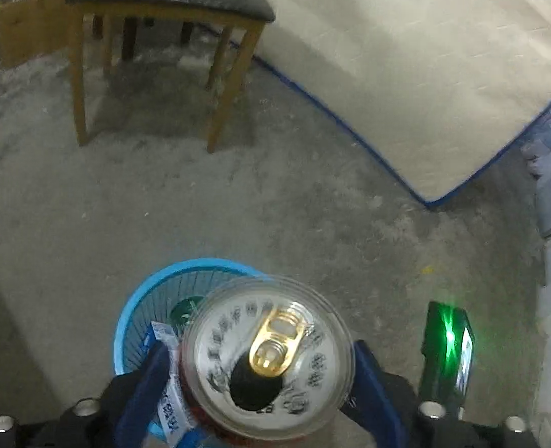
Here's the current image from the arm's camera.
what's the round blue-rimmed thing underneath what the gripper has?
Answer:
a blue basket or bin
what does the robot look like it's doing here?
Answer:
it seems to be dropping an empty can into a bin.
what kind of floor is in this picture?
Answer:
bare grey concrete
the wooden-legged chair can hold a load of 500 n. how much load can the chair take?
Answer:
500 n
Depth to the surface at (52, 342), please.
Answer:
~0.432 metres.
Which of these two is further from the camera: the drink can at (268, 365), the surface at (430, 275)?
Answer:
The surface at (430, 275).
